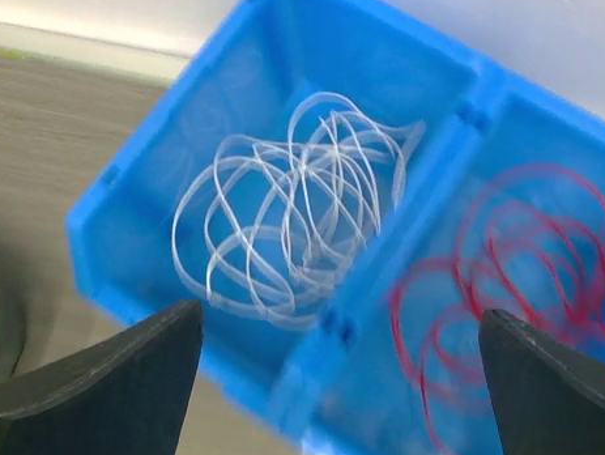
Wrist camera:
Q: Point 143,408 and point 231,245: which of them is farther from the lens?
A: point 231,245
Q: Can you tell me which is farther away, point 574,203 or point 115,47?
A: point 115,47
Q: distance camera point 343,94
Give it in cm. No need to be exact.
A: 39 cm
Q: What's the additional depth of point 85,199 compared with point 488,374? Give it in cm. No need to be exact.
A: 14 cm
